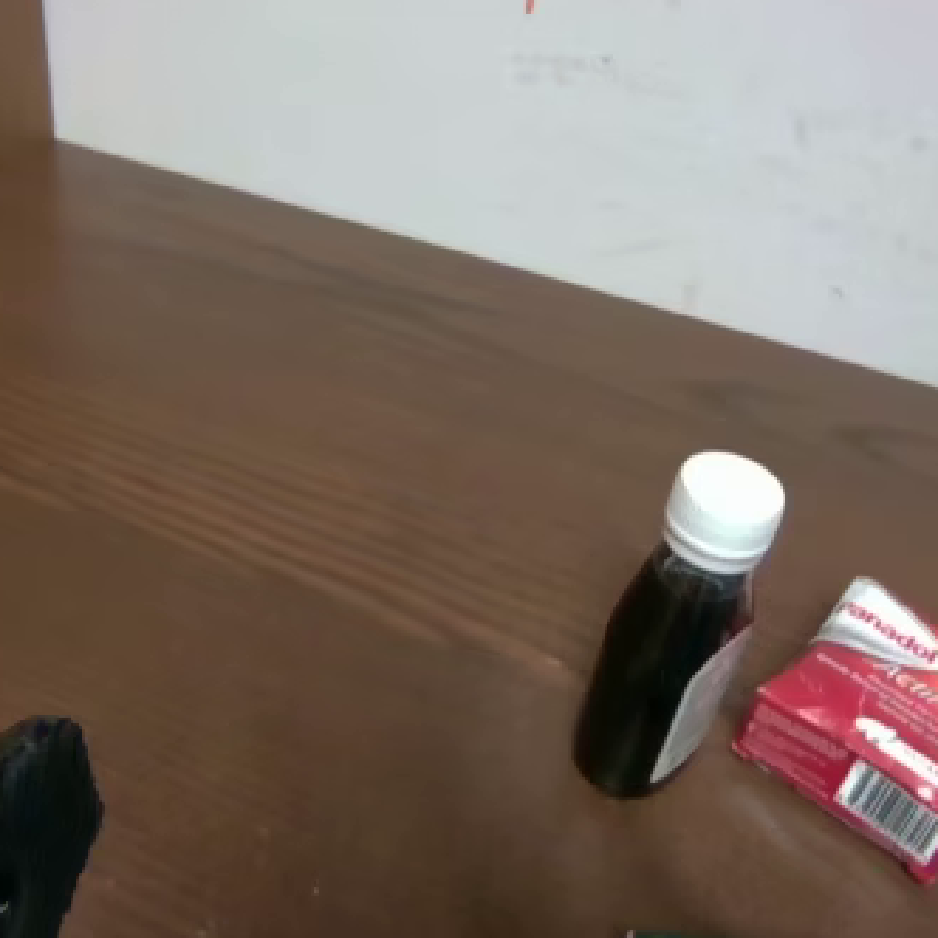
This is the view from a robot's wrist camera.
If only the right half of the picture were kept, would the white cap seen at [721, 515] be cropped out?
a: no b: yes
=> a
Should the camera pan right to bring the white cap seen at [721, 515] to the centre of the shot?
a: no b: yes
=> b
